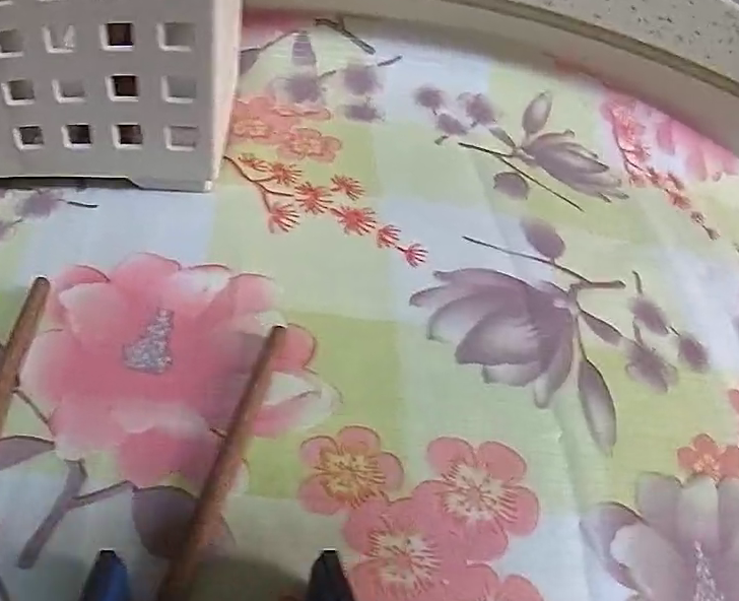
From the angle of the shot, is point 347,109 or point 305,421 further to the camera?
point 347,109

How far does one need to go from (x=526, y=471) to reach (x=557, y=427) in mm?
19

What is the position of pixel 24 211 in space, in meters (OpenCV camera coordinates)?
(-0.113, -0.034, 0.187)

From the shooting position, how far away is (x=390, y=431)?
154 mm

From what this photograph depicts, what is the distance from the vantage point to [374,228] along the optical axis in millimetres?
207

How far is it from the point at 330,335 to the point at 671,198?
0.199 metres

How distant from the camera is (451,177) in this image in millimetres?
238

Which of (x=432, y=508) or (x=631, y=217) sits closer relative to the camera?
(x=432, y=508)

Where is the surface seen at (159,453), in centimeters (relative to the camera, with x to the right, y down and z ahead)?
(-4.8, 3.5, 13.7)

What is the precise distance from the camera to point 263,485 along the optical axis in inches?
5.38

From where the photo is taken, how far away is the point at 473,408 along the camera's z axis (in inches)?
6.47

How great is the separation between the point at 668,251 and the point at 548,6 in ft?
0.369

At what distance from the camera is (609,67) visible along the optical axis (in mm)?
282

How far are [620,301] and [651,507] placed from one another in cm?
7.8

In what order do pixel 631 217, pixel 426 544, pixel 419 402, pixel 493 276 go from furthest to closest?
1. pixel 631 217
2. pixel 493 276
3. pixel 419 402
4. pixel 426 544

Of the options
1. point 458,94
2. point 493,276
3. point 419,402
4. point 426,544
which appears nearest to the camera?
point 426,544

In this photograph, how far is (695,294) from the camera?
22.7 centimetres

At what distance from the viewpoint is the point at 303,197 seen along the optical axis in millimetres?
212

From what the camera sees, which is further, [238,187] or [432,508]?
[238,187]

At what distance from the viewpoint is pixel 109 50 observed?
160 millimetres

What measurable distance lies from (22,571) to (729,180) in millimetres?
364

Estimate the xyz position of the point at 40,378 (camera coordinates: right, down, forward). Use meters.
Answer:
(-0.084, 0.018, 0.144)

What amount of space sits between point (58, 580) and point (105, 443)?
36 mm
